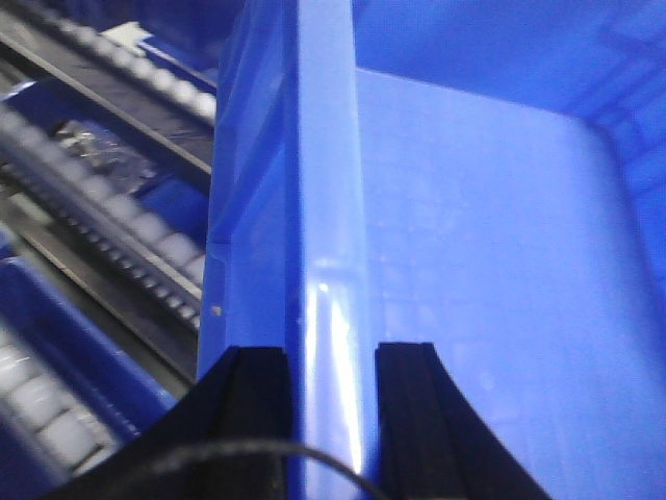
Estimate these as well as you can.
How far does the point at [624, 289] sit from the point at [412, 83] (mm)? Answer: 202 mm.
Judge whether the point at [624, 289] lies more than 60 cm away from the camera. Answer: Nope.
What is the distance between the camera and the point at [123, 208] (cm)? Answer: 48.5 cm.
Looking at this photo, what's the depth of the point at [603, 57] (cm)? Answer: 35.1 cm.
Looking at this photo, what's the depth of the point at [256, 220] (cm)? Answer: 20.6 cm.
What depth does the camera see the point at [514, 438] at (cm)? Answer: 28.2 cm.
